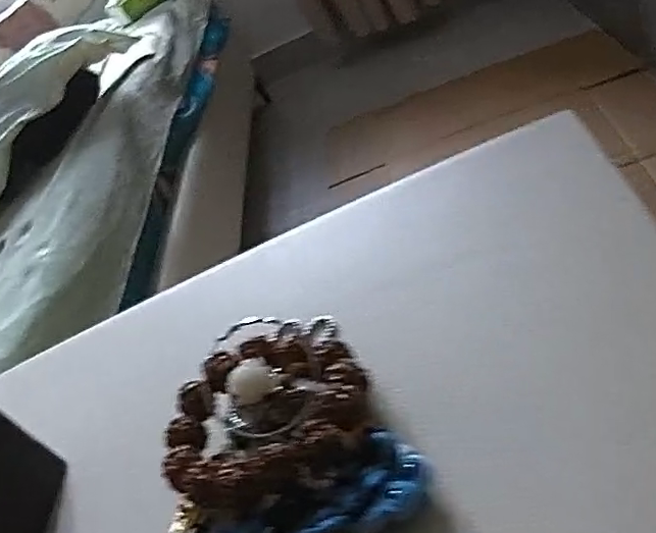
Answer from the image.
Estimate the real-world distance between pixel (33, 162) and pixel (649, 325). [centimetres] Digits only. 80.2
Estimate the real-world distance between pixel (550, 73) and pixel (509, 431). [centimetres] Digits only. 115.8
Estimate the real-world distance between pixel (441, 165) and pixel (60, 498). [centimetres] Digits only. 27.4
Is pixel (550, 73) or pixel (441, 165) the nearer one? pixel (441, 165)
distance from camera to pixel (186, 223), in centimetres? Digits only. 89.1
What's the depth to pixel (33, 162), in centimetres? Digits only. 79.4
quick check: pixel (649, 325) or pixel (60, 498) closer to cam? pixel (649, 325)
